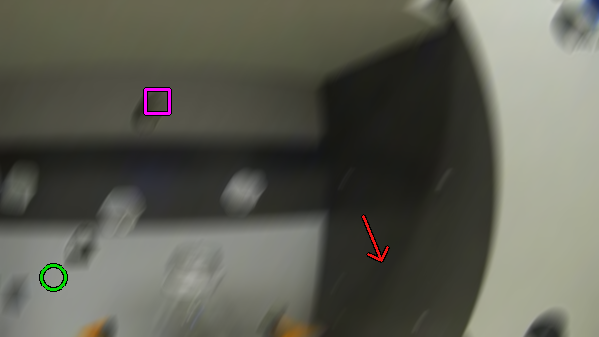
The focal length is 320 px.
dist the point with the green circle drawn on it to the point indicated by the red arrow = 39.3 centimeters
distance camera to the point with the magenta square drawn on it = 34.2 centimeters
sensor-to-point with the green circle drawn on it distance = 26.2 centimeters
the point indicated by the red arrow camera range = 33.7 centimeters
